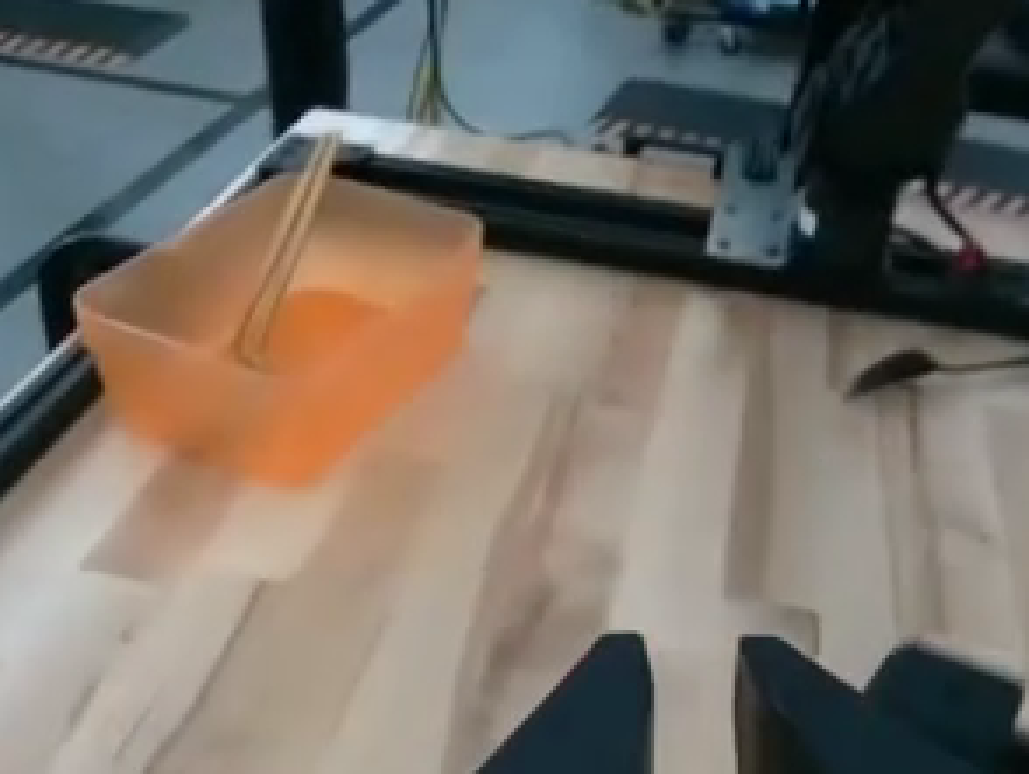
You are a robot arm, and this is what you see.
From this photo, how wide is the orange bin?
roughly 20.9 centimetres
